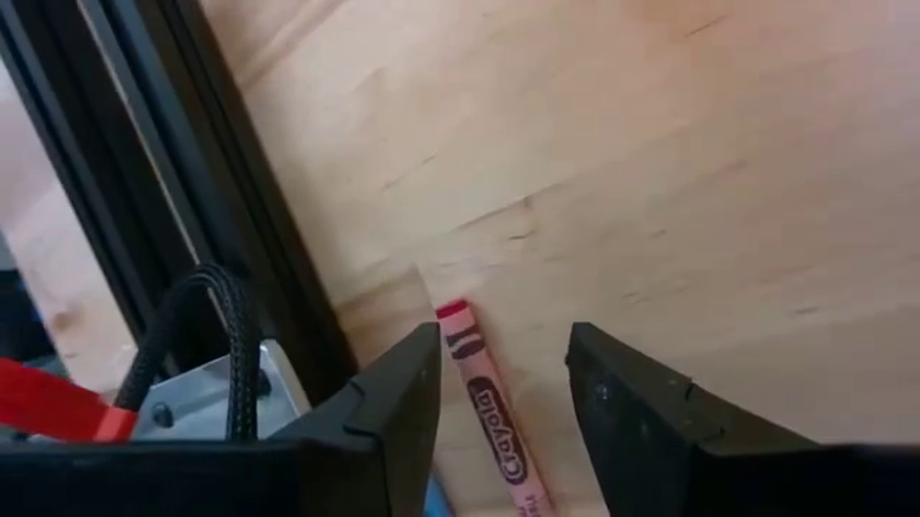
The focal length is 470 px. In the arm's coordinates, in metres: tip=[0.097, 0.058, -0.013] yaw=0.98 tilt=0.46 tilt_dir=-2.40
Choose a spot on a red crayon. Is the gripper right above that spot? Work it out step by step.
Red crayon: at (489, 417)
Spot straight below the gripper: (512, 338)
Offset right in the image ~ -0.005 m
Offset up in the image ~ -0.021 m
Image right, in the arm's axes = (cos(yaw), sin(yaw)) = (cos(0.98), sin(0.98)) = (0.557, 0.830)
Image up, in the arm's axes = (-sin(yaw), cos(yaw)) = (-0.830, 0.557)
Move = offset right * image right + offset up * image up = -0.005 * (0.557, 0.830) + (-0.021) * (-0.830, 0.557) = (0.015, -0.016) m
Goal = tip + move = (0.097, 0.058) + (0.015, -0.016) = (0.112, 0.042) m
Length of the move = sqrt(0.015**2 + (-0.016)**2) = 0.022 m
Lined up (within 0.02 m)? 0.022 >= 0.02, so no
